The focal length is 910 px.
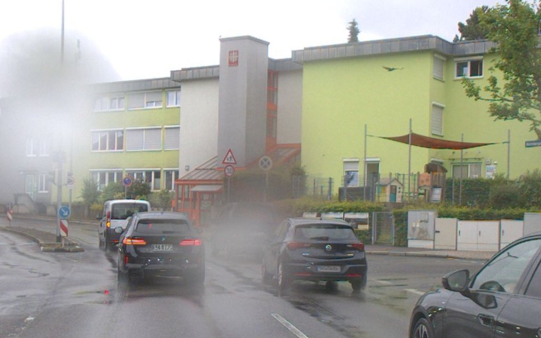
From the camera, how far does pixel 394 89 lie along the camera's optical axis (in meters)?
56.1

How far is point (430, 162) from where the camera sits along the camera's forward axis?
54837 mm

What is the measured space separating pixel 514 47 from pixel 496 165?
20.2 metres

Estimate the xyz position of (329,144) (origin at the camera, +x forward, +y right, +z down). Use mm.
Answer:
(58216, 3729, -1459)

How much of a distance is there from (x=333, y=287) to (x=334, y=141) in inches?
1594

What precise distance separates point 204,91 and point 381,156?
16.5m

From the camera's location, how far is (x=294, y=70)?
63.0 meters

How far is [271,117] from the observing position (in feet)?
207

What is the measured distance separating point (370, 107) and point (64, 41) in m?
24.1

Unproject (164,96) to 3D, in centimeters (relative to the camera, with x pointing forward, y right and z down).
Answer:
(7219, -847, -549)

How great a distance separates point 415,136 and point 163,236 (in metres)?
28.4

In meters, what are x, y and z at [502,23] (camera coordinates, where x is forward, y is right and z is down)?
(35.90, 8.88, -5.32)

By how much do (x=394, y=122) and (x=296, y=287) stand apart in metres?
39.0

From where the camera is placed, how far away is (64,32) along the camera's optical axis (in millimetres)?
37889

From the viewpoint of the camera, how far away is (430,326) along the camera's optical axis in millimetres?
7455

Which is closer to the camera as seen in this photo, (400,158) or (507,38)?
(507,38)

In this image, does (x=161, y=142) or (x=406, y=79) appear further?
(x=161, y=142)

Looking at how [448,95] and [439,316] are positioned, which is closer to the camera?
[439,316]

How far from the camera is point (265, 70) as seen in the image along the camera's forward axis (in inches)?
2433

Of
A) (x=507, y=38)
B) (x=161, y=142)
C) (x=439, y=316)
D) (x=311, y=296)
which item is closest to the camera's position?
(x=439, y=316)

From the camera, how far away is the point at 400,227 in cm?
3702

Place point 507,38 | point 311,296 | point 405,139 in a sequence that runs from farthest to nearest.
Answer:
point 405,139 → point 507,38 → point 311,296

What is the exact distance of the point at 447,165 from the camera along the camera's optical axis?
187ft
